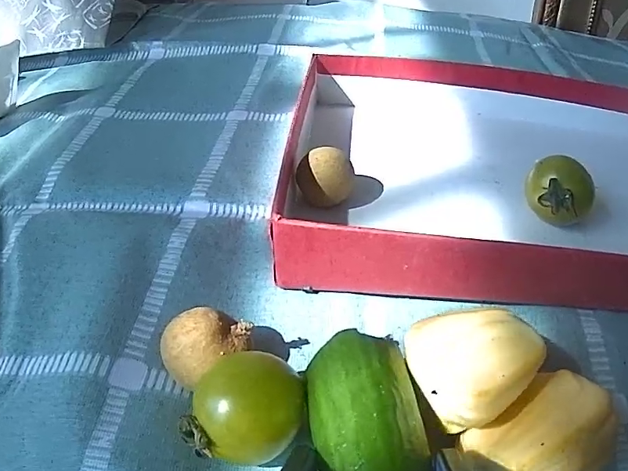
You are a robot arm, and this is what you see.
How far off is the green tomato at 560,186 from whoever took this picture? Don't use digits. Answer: Twenty-six centimetres
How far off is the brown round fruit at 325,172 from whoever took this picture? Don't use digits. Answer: Twenty-six centimetres
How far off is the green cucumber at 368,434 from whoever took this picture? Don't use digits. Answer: Fourteen centimetres
